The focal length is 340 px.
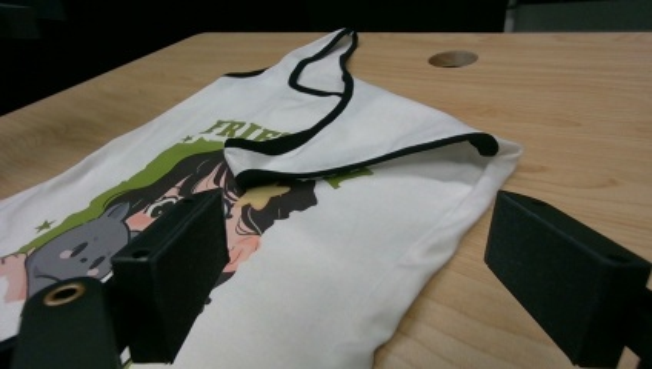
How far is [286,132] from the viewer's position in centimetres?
28.6

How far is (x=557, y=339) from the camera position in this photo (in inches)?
2.94

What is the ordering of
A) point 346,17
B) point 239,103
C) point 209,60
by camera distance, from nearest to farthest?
1. point 239,103
2. point 209,60
3. point 346,17

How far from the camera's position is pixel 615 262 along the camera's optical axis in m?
0.062

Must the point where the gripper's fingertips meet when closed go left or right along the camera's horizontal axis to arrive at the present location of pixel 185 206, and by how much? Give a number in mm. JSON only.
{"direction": "left", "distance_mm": 45}

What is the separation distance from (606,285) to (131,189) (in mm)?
281

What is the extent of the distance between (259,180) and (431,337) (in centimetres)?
14.8

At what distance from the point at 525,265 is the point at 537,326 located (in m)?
0.066

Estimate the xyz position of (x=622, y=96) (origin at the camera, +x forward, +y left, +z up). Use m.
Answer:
(0.243, -0.217, 0.064)

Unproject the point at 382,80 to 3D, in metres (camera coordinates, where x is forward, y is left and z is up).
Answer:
(0.341, -0.058, 0.106)

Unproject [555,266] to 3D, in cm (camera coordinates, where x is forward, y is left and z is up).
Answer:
(7.5, -5.2, -1.9)

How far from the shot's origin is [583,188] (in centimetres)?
18.2

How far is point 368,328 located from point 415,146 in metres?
0.119

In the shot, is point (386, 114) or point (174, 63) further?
point (174, 63)

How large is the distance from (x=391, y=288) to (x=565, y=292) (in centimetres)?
8.1

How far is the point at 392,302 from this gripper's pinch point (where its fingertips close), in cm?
5.6

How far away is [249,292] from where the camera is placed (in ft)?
0.535

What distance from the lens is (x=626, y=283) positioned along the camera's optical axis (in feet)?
0.204

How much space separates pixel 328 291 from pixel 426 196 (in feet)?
0.270

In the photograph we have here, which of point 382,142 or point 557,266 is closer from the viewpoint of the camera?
point 557,266

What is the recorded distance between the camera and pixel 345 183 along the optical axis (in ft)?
0.717

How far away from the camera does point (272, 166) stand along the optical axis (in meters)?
0.241

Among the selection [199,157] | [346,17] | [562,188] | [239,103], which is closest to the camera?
[562,188]

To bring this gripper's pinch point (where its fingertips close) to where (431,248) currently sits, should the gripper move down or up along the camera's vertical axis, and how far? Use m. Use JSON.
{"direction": "down", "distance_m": 0.025}

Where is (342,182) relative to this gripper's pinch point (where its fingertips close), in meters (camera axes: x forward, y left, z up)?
(0.107, -0.002, 0.008)

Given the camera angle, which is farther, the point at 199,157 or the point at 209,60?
the point at 209,60

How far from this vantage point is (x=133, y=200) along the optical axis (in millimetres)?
244
